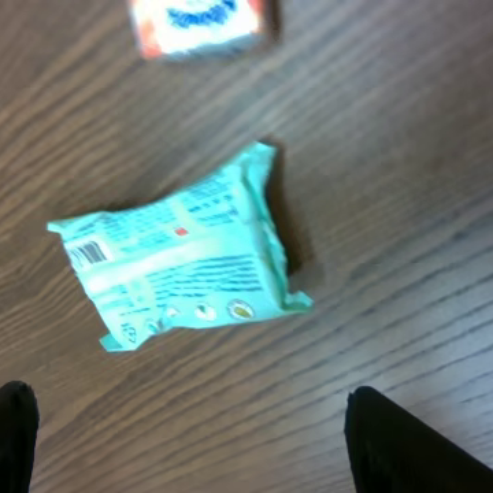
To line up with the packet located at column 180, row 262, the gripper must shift left.
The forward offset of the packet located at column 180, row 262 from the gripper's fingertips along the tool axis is 0.107 m.
